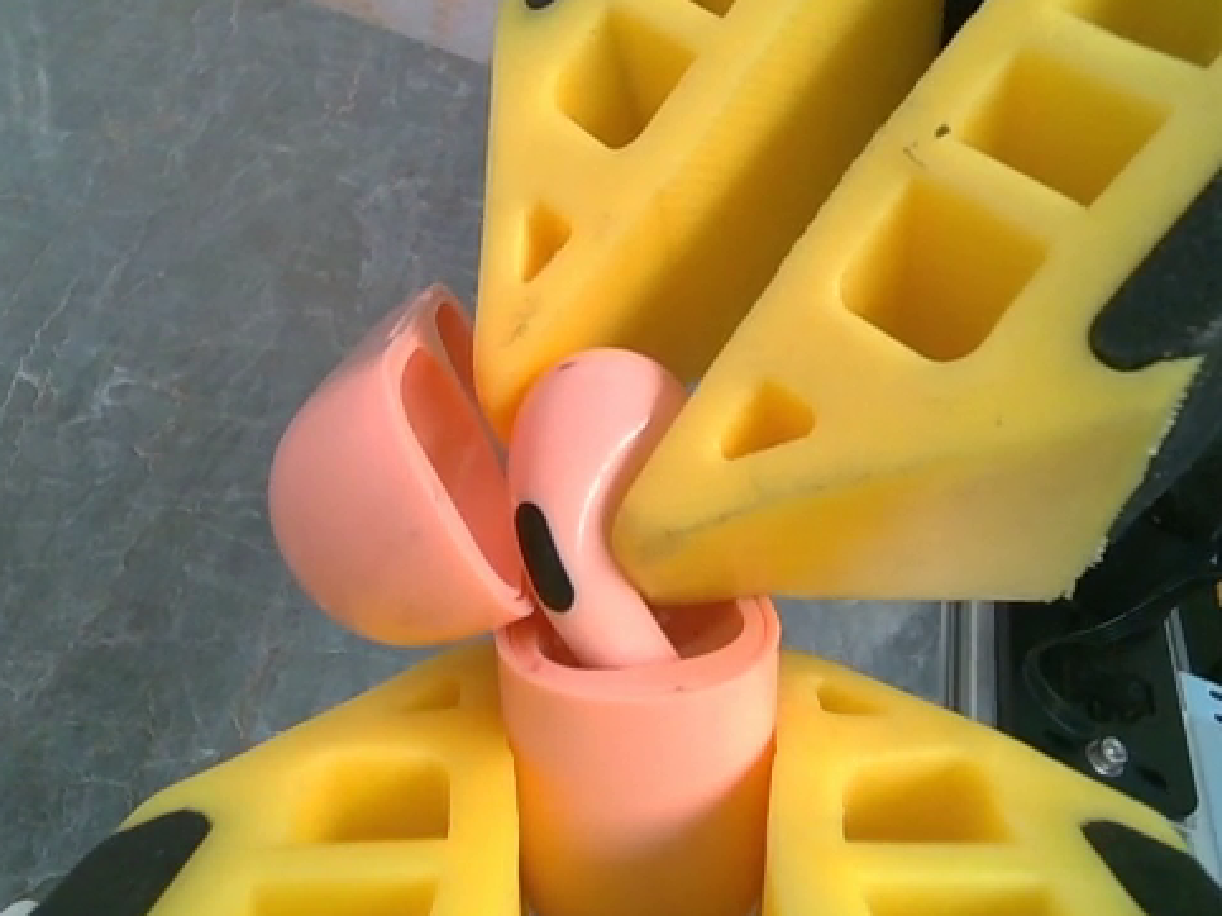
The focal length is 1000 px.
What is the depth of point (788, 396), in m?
0.067
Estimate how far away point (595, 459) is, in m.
0.070
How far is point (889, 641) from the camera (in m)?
0.378
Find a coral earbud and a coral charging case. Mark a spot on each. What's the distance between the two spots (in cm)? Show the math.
Coral earbud: at (590, 451), depth ≈ 7.0 cm
Coral charging case: at (633, 805), depth ≈ 6.7 cm
Gap in the image plane ≈ 2.4 cm
Depth gap = 7.0 - 6.7 = 0.3 cm
Distance = √(gap in the image plane² + depth gap²) = √(2.4² + 0.3²) = 2.4 cm
